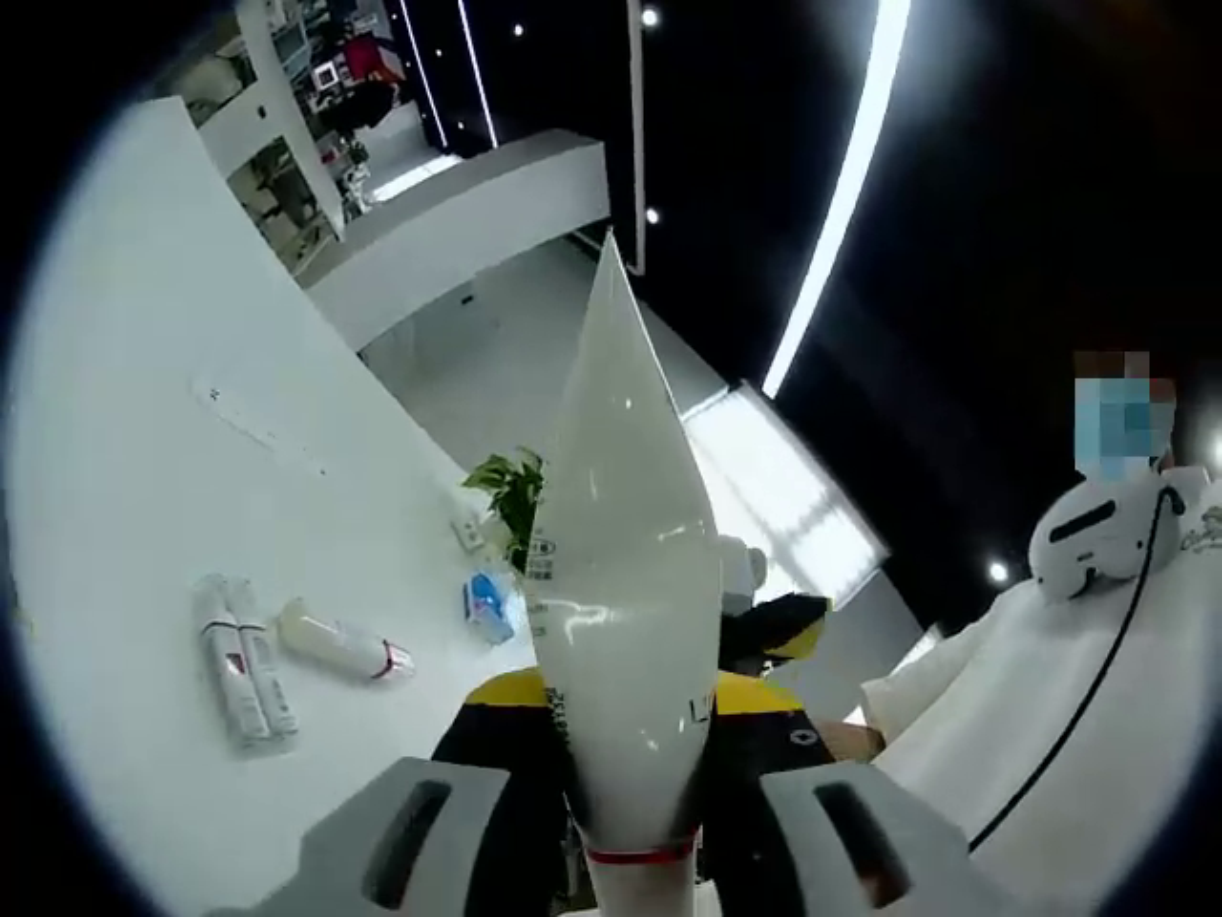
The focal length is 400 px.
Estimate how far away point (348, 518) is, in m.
0.481
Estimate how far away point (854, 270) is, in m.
1.689
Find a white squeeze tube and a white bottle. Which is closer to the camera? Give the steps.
White squeeze tube: pixel (621, 564), depth: about 8.2 cm
White bottle: pixel (354, 650), depth: about 29.3 cm
Compare the depths: 8.2 < 29.3
Closer: white squeeze tube
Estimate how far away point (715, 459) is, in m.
2.735
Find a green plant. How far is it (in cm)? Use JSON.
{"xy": [516, 486], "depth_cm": 106.2}
